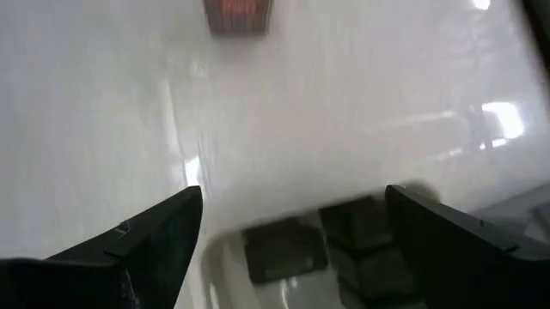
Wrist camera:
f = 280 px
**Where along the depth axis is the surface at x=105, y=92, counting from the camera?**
about 28.5 centimetres

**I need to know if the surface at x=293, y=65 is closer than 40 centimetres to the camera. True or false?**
true

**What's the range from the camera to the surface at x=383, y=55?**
about 32.5 centimetres

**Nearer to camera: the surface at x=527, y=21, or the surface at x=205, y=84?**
the surface at x=205, y=84

